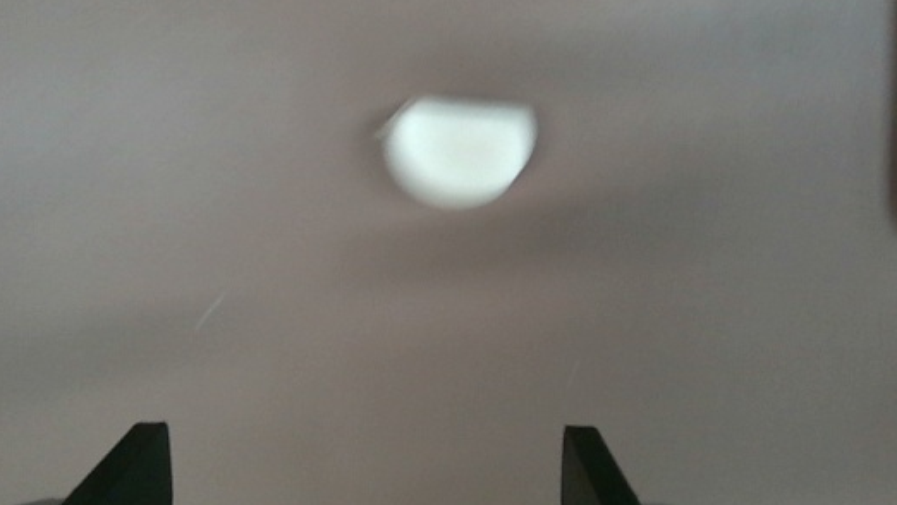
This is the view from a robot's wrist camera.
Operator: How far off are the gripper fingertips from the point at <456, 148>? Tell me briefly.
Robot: About 7.0 in.
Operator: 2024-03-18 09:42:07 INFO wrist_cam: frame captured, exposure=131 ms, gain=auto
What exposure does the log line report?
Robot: 131 ms
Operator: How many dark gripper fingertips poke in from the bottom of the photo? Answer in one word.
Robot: Two
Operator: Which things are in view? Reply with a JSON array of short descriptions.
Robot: ["white rounded object with a flat top edge", "grey-brown surface", "black gripper fingers"]
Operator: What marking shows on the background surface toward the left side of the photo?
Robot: There is a short, thin, pale slanted line, like a scratch.
